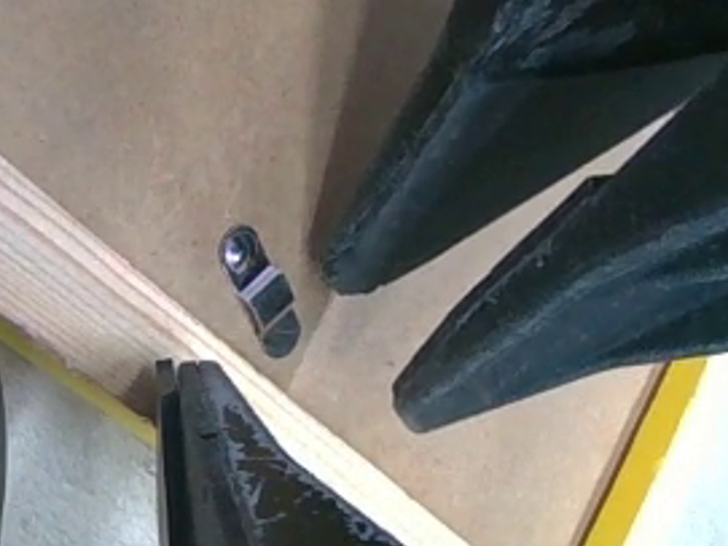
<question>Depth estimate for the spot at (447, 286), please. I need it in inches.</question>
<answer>The z-distance from the camera to the spot at (447, 286) is 8.2 inches.</answer>
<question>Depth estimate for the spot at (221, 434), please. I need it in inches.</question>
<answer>The z-distance from the camera to the spot at (221, 434) is 4.5 inches.</answer>
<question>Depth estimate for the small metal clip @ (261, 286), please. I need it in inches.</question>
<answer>The z-distance from the camera to the small metal clip @ (261, 286) is 6.8 inches.</answer>
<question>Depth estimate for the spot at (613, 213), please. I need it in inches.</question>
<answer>The z-distance from the camera to the spot at (613, 213) is 5.3 inches.</answer>
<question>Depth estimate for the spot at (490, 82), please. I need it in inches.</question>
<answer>The z-distance from the camera to the spot at (490, 82) is 5.9 inches.</answer>
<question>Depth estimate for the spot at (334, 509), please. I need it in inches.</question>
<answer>The z-distance from the camera to the spot at (334, 509) is 3.9 inches.</answer>
